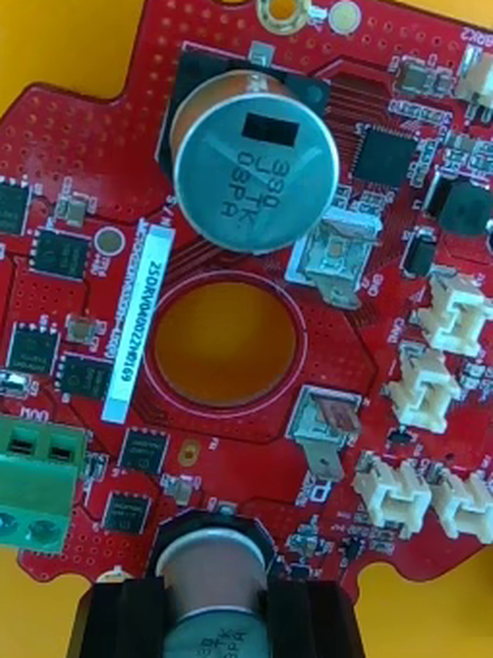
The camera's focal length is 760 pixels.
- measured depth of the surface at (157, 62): 9.1 cm
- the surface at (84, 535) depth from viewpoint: 12.0 cm
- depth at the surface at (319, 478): 12.3 cm
